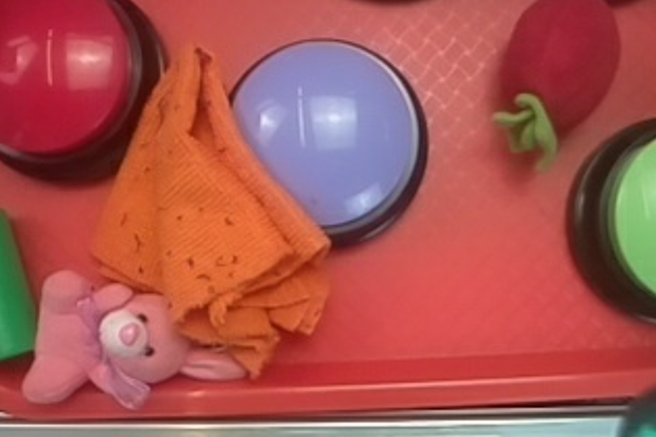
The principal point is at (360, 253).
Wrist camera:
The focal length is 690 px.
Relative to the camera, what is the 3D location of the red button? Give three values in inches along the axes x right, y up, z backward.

(-4.8, 2.9, -10.5)

